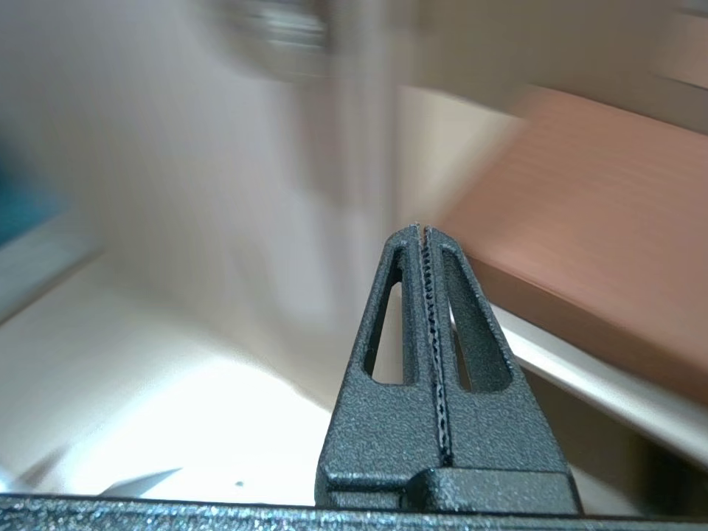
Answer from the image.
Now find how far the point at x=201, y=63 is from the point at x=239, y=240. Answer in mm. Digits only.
302
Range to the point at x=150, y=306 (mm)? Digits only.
1253
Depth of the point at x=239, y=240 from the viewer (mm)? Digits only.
731
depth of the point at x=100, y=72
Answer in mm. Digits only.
658
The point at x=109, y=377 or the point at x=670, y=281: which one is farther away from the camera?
point at x=109, y=377
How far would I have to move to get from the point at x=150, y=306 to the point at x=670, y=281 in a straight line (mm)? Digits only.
1145
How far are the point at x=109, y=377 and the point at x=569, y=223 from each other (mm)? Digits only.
1053
